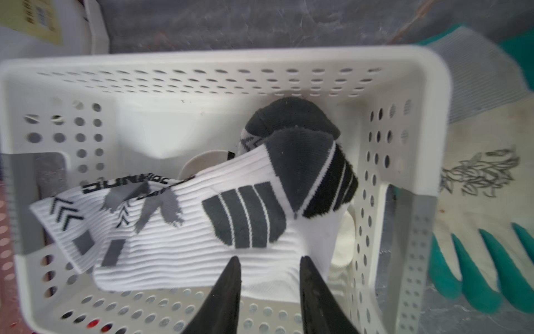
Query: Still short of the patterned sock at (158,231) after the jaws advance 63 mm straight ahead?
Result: No.
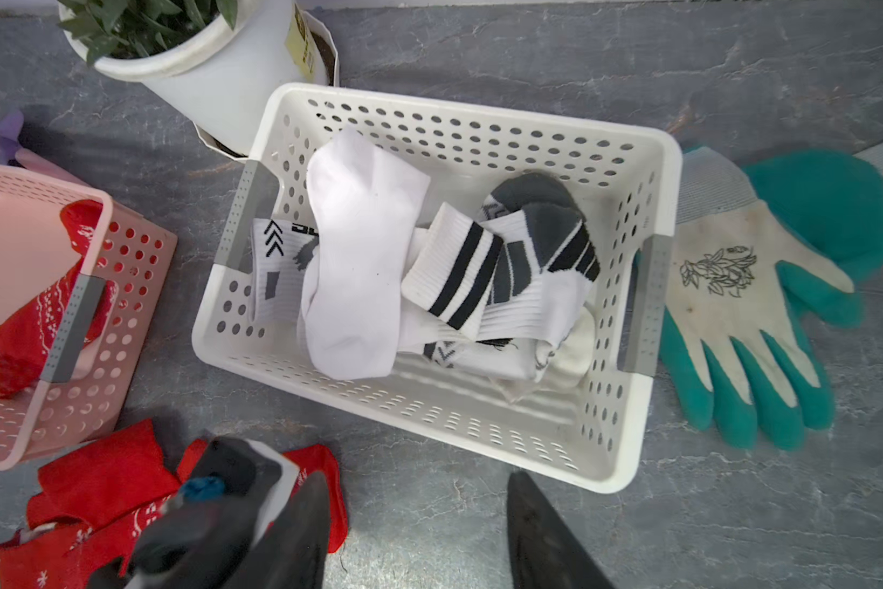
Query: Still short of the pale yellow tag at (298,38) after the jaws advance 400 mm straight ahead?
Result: No.
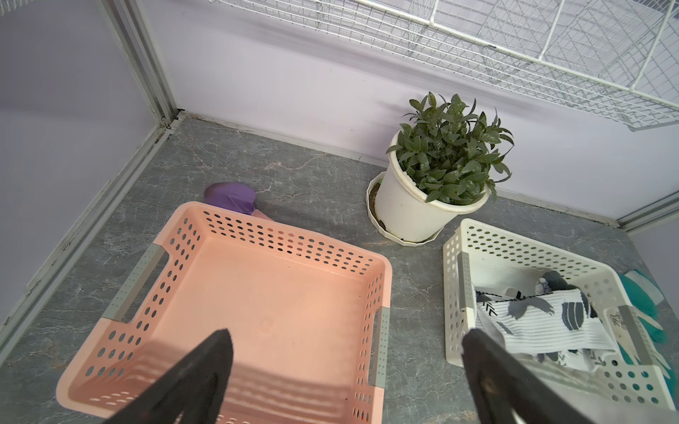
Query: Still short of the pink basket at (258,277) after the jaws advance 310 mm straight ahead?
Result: No.
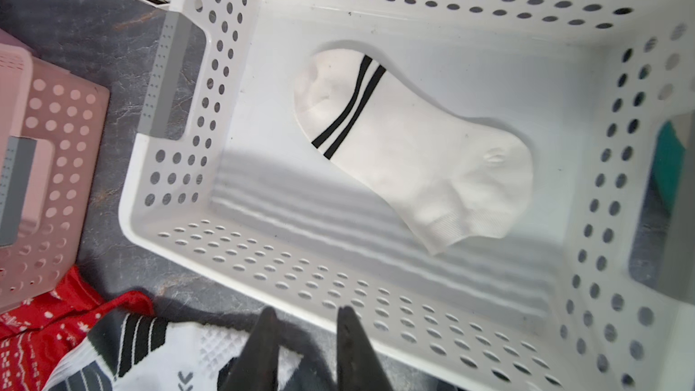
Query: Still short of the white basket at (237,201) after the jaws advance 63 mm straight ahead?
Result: Yes.
